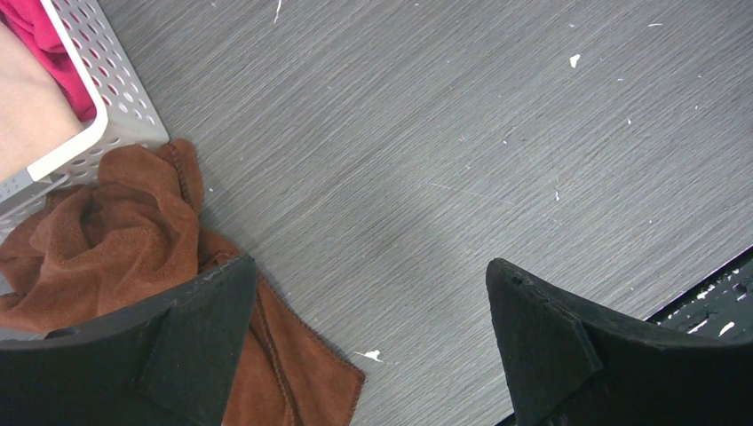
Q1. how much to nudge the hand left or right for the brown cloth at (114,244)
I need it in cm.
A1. left by 17.0 cm

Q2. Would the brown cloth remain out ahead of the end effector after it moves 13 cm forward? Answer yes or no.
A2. no

